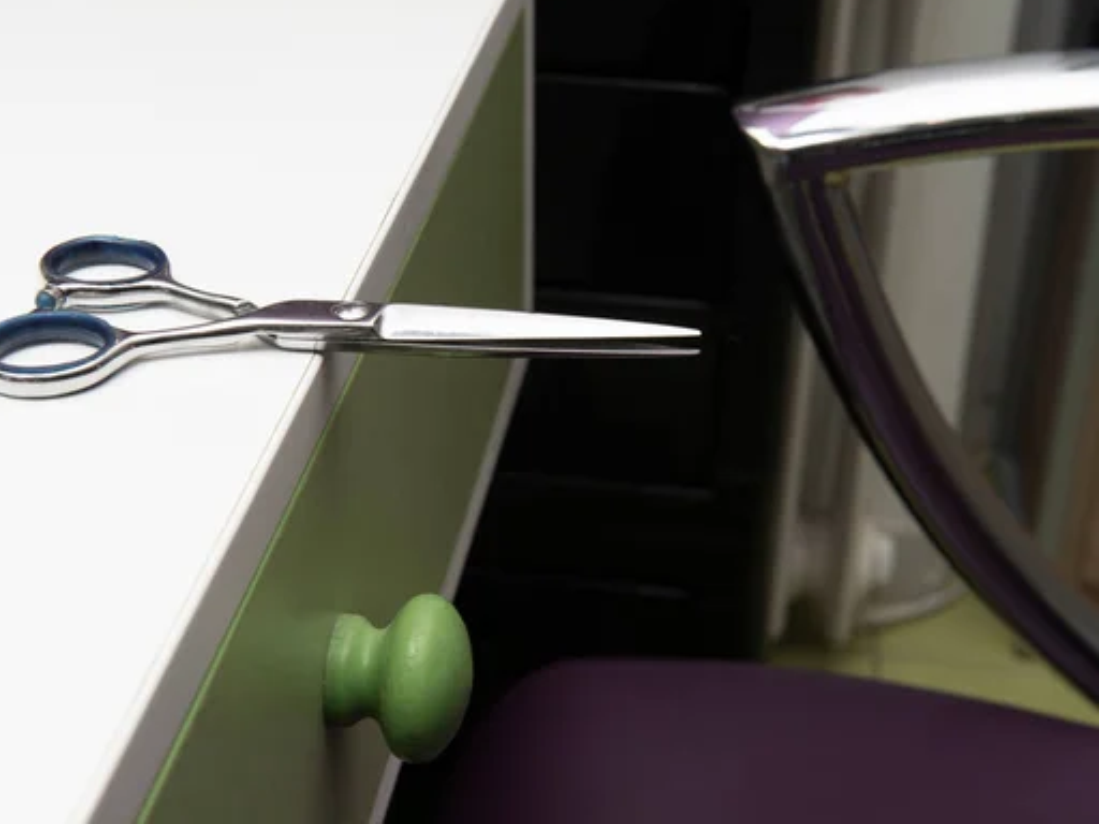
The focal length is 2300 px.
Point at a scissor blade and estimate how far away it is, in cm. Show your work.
Position in the image: (529, 333)
Endpoints: (374, 325), (696, 342)
Size in pixels = sqrt((696 - 374)**2 + (342 - 325)**2) = 322 px
True size ~ 6.6 cm
Depth = focal length * true size / size in pixels = 2300 * 6.6 / 322 = 47.1 cm
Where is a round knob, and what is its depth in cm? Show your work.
Position in the image: (402, 677)
Endpoints: (350, 724), (453, 608)
Size in pixels = sqrt((453 - 350)**2 + (724 - 608)**2) = 155 px
True size ~ 3.1 cm
Depth = focal length * true size / size in pixels = 2300 * 3.1 / 155 = 46.0 cm
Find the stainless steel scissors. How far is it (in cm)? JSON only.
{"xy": [247, 327], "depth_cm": 45.1}
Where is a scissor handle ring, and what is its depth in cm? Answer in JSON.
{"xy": [44, 335], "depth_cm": 46.4}
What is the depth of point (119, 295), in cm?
47.2
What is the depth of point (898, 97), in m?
0.578
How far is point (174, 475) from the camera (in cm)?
42.3
